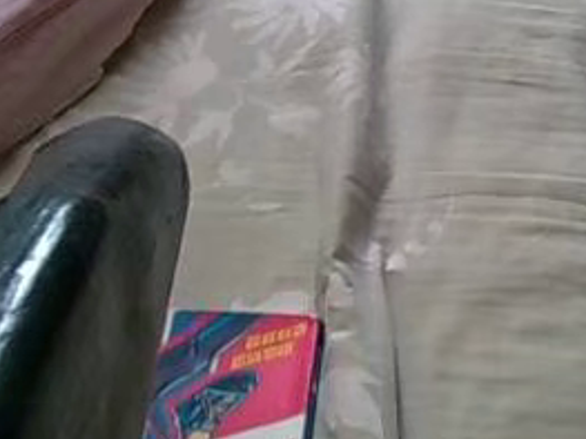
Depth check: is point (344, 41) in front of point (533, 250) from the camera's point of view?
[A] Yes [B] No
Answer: B
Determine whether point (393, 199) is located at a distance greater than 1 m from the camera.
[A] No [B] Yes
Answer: A
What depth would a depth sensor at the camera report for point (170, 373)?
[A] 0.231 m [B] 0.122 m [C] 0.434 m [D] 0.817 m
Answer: C
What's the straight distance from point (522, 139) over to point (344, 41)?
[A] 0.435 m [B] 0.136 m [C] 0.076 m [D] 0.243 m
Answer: B
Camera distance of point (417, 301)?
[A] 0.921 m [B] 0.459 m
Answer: B
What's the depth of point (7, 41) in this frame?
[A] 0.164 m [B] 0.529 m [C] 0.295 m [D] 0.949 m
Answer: B
